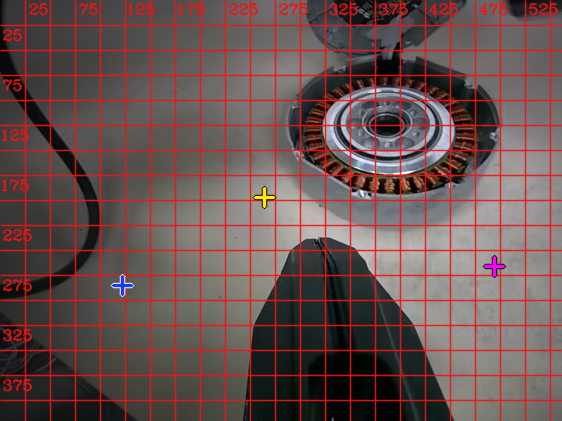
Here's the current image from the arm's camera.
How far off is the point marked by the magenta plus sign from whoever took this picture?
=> 14.1 cm.
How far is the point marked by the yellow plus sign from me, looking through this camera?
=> 17.7 cm.
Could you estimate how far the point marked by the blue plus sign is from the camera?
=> 16.1 cm.
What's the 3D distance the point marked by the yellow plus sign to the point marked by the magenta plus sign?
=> 10.6 cm.
